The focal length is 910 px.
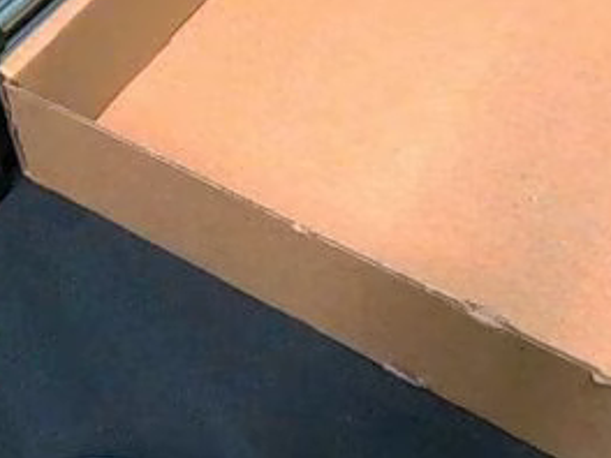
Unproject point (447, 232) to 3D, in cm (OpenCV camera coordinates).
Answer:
(3.7, 0.1, 24.7)

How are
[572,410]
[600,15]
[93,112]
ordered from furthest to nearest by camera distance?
[600,15]
[93,112]
[572,410]

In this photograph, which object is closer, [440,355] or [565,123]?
[440,355]

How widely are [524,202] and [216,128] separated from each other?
0.287ft

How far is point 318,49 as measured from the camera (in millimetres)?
287

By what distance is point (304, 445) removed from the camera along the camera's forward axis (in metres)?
0.208

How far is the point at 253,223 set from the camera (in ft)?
0.688

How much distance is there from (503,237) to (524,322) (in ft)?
0.087

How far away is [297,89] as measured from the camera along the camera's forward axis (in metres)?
0.276

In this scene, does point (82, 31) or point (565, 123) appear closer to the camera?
point (82, 31)

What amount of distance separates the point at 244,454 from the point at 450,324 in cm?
5.5

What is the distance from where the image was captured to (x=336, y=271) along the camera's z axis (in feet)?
0.676

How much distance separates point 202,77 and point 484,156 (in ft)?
0.280

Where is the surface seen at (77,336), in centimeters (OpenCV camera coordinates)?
(-5.7, 2.7, 22.1)

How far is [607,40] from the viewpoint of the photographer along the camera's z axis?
29.6 centimetres

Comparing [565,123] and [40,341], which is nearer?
[40,341]

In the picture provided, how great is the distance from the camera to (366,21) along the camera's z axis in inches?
11.65

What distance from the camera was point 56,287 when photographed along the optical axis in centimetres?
22.9

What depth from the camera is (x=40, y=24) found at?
0.752ft

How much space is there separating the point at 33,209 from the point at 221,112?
6.2cm

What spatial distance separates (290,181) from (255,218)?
0.157 ft

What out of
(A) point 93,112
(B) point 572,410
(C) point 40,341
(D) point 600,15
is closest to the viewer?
(B) point 572,410

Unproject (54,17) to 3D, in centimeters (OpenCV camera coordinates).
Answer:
(-6.4, -5.4, 22.9)
